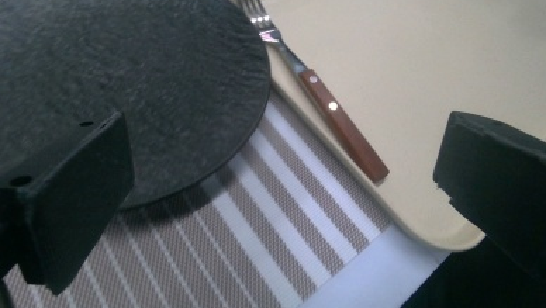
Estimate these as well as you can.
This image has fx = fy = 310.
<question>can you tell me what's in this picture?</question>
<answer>a dark round plate sits on a striped placemat next to a cream tray with a fork on it, with black gripper fingers at both sides.</answer>
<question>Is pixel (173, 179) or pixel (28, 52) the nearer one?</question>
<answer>Pixel (173, 179)</answer>
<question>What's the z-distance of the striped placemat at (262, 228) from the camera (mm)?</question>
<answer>Roughly 187mm</answer>
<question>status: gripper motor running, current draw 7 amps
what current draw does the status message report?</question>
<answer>7 amps</answer>
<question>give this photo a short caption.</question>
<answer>a gripper's view of a table setting with a dark plate, a striped mat and a fork.</answer>
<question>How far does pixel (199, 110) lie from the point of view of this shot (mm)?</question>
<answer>Roughly 205mm</answer>
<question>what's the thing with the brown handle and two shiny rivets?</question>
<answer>it's a fork with a wooden handle.</answer>
